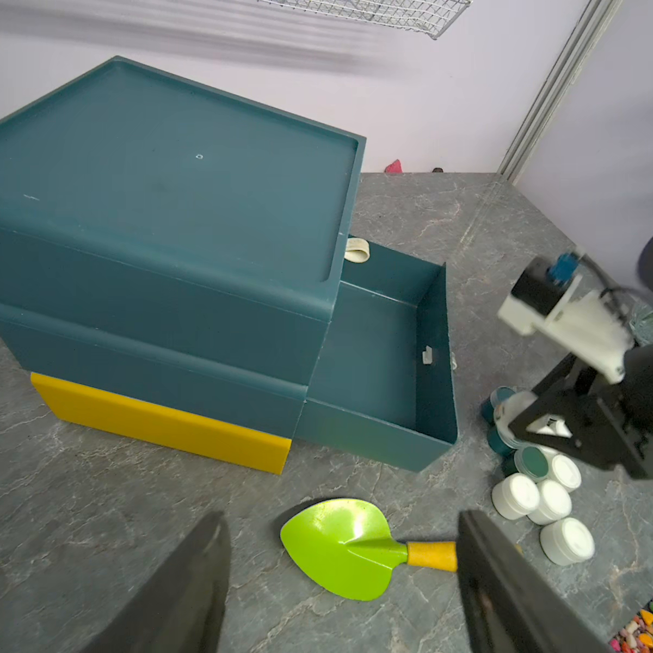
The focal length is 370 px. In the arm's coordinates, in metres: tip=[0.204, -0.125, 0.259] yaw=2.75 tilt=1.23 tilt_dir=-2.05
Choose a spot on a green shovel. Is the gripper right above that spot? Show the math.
Green shovel: pixel (344, 546)
Spot straight below the gripper: (259, 630)
Offset right in the image ~ 0.064 m
Offset up in the image ~ 0.055 m
Image right, in the arm's axes = (cos(yaw), sin(yaw)) = (cos(2.75), sin(2.75)) = (-0.924, 0.382)
Image up, in the arm's axes = (-sin(yaw), cos(yaw)) = (-0.382, -0.924)
Move = offset right * image right + offset up * image up = 0.064 * (-0.924, 0.382) + 0.055 * (-0.382, -0.924) = (-0.080, -0.026) m
Target = tip + move = (0.204, -0.125) + (-0.080, -0.026) = (0.124, -0.151) m
Distance to move = sqrt((-0.080)**2 + (-0.026)**2) = 0.084 m
Lined up (within 0.02 m)? 0.084 >= 0.02, so no
